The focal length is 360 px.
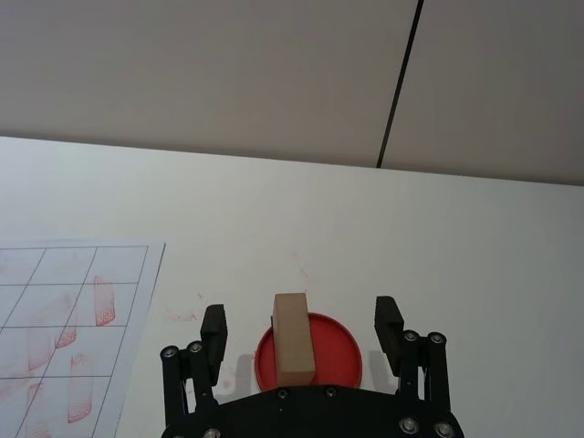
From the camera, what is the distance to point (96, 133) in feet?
1.212

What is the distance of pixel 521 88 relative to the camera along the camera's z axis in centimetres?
28.7

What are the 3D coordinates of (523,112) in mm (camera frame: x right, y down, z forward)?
(198, -91, 302)

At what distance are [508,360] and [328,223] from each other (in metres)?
0.161

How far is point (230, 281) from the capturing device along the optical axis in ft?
0.880

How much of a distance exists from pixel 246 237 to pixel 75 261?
0.132 m

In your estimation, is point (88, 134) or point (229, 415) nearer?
point (229, 415)

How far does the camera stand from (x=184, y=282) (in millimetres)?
266

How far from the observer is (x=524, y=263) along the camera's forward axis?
287mm

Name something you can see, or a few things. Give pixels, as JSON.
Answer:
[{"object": "stamp", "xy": [292, 340]}]

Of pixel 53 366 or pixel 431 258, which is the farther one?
pixel 431 258

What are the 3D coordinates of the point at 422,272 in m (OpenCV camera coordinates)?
(0.103, 0.041, 0.279)

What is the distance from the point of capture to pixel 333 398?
108 mm

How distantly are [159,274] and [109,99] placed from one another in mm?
186

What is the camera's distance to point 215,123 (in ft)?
1.135

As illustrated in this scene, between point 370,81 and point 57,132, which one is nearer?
point 370,81

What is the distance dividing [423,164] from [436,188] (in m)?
0.030

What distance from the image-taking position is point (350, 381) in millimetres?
212
